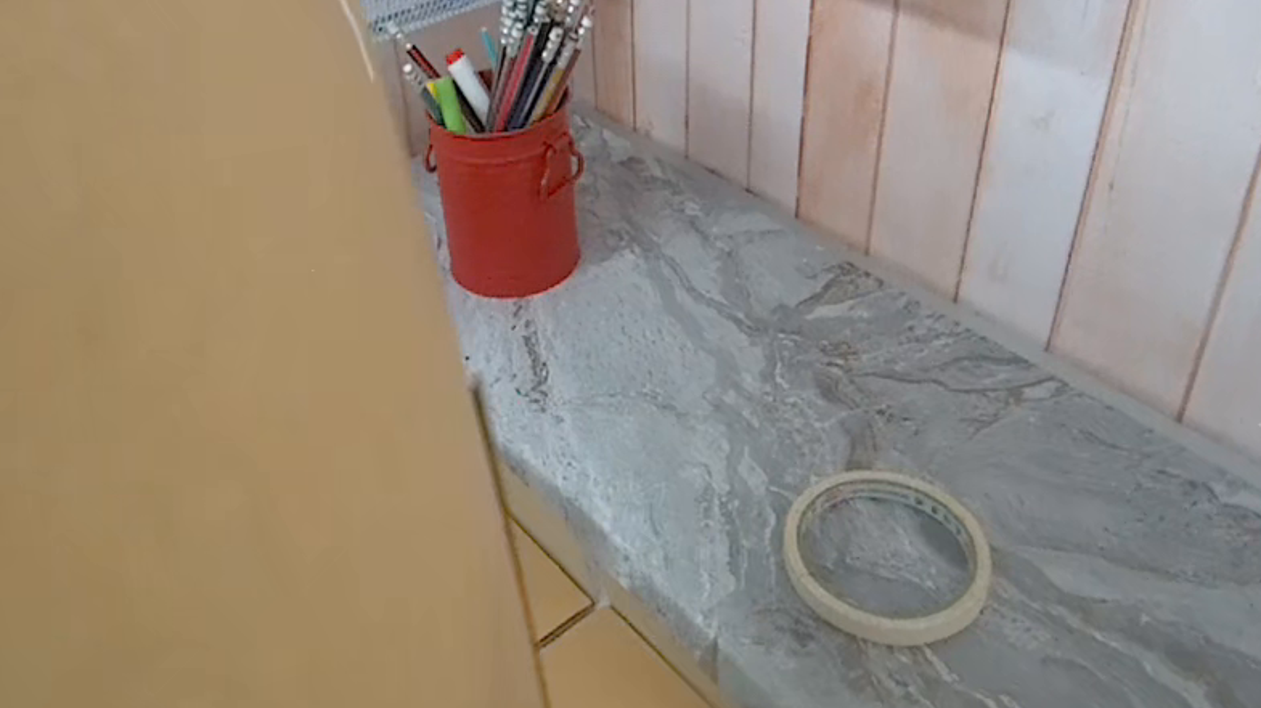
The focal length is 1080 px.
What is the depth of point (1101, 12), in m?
0.563
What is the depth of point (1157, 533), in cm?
50.0
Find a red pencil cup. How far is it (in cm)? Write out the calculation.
Position in the image: (506, 179)
Edges: (499, 133), (528, 294)
Size in the image = sqrt((528 - 499)^2 + (294 - 133)^2) = 164 px
Real size: about 10.7 cm
Distance = focal length * real size / size in the image = 1080 * 10.7 / 164 = 70.5 cm
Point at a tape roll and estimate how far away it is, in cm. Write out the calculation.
Position in the image: (839, 487)
Edges: (784, 558), (988, 558)
Size in the image = 988 - 784 = 204 px
Real size: about 9.4 cm
Distance = focal length * real size / size in the image = 1080 * 9.4 / 204 = 49.8 cm
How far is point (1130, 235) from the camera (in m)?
0.591
